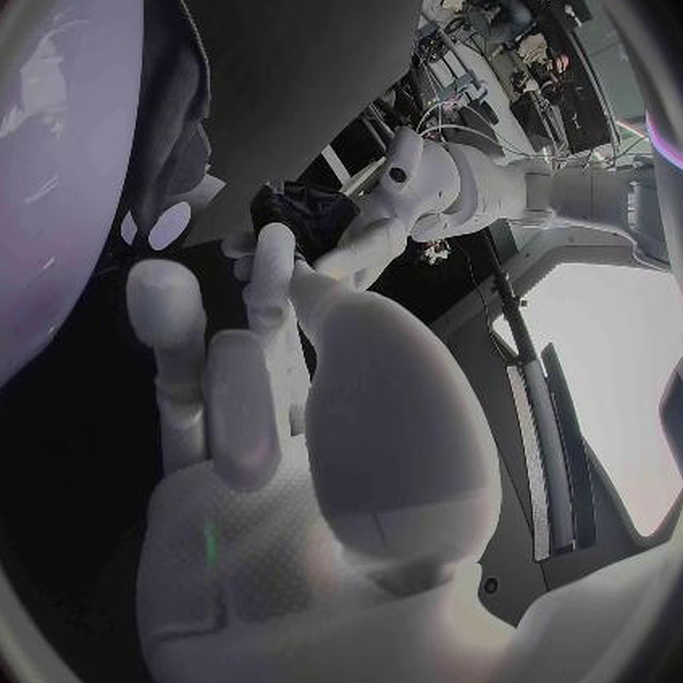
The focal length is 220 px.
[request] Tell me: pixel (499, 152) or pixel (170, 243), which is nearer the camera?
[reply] pixel (170, 243)
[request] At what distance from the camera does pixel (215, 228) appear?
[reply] 39.6cm
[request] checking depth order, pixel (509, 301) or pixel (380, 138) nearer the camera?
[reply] pixel (509, 301)
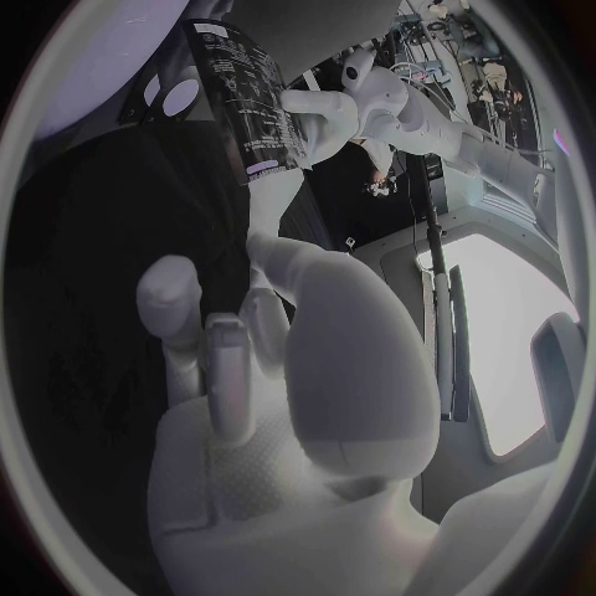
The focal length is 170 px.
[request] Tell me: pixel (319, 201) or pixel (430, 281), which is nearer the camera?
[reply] pixel (430, 281)
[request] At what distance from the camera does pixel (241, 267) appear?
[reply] 87.4cm
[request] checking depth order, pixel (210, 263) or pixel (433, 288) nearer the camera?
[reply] pixel (433, 288)
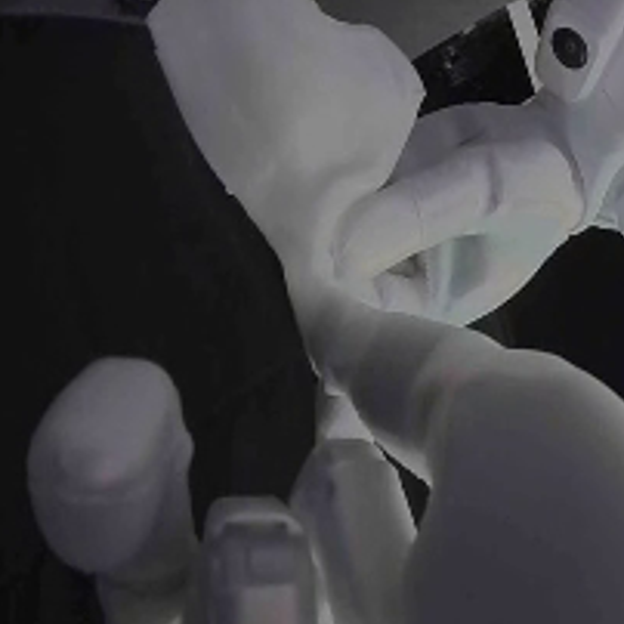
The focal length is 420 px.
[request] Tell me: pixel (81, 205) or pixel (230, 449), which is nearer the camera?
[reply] pixel (81, 205)
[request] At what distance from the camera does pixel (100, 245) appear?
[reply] 65.6cm
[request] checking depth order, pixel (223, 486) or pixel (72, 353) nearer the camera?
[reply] pixel (72, 353)
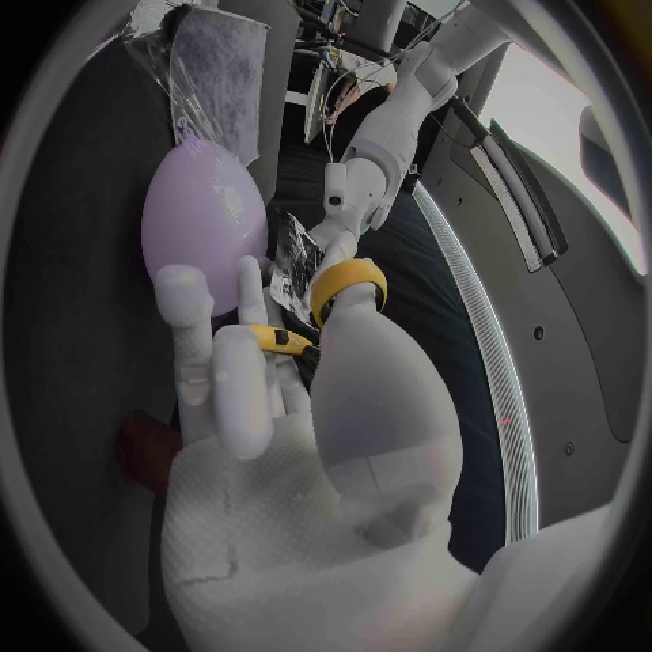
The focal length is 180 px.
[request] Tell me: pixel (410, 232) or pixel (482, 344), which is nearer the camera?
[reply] pixel (482, 344)
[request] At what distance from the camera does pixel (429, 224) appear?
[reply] 206.7cm
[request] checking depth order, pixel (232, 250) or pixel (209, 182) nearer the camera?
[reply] pixel (209, 182)
